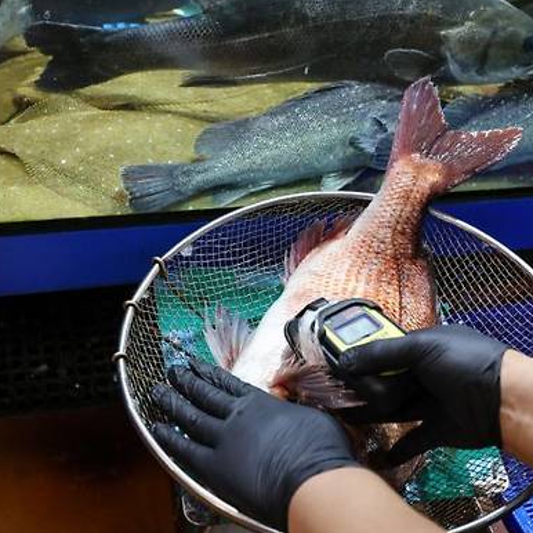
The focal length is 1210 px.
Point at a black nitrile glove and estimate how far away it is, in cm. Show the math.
Pixel: (246, 439)
Opposite edges: (152, 392), (354, 464)
Size in the image = sqrt((354 - 152)^2 + (464 - 392)^2) = 214 px
Physical size: about 17.6 cm
Distance from the camera = focal length * physical size / size in the image = 1210 * 17.6 / 214 = 99.5 cm
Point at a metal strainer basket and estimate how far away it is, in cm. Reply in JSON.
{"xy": [253, 285], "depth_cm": 128.0}
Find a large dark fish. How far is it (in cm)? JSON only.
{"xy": [316, 35], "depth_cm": 128.1}
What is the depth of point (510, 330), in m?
1.282
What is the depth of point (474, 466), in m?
1.172
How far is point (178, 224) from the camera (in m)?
1.321
